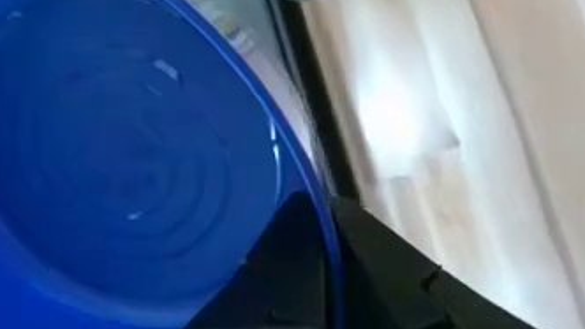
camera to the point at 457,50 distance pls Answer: 30.1 centimeters
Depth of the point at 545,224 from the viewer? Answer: 28.6 centimeters
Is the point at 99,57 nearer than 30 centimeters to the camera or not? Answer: yes
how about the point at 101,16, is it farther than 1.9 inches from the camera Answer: yes
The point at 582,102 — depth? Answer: 25.4 centimeters
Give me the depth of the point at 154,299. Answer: 14.7 centimeters
